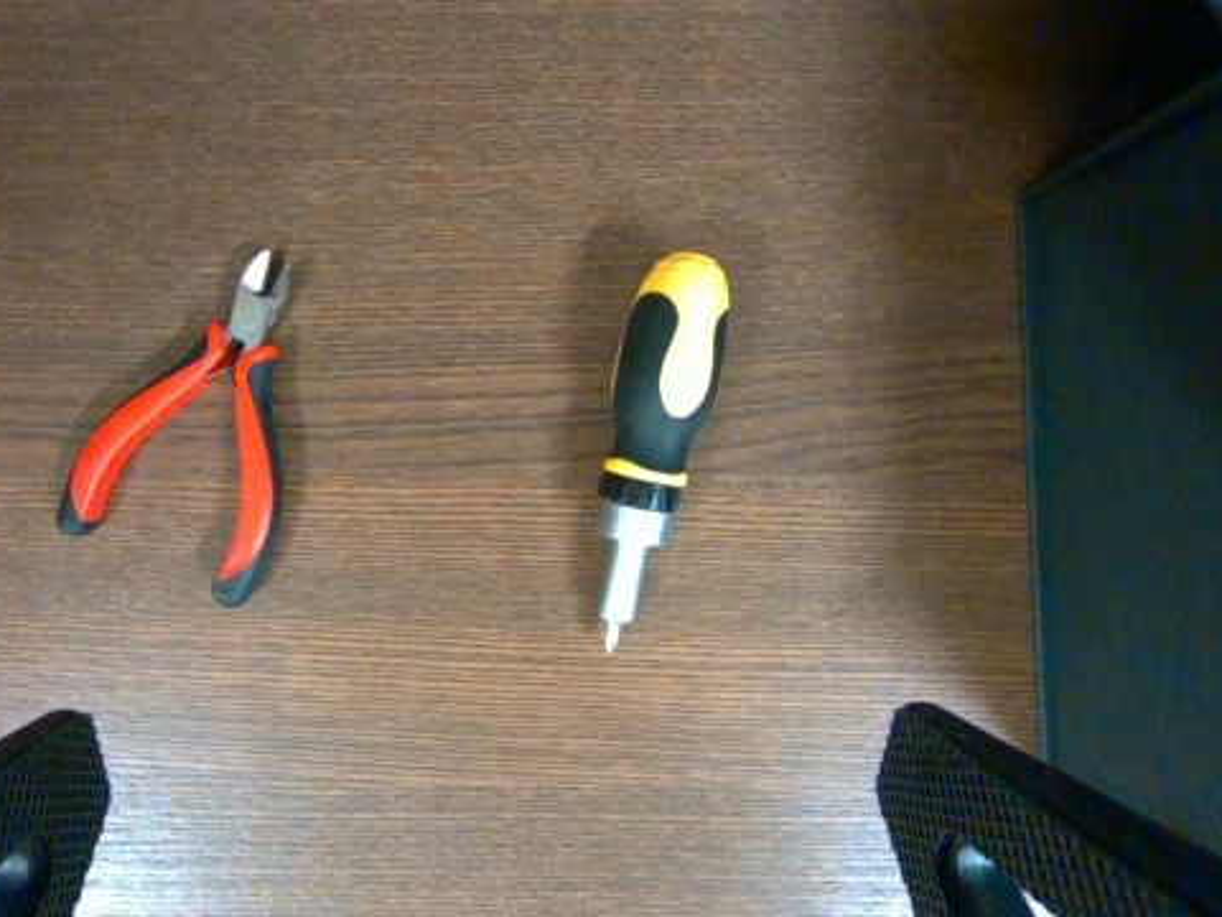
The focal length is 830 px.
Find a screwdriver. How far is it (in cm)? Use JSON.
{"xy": [668, 360], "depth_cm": 23.1}
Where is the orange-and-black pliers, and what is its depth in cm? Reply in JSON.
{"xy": [232, 347], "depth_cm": 25.9}
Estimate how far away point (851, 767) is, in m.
0.26
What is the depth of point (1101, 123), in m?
0.25
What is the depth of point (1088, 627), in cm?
23.3
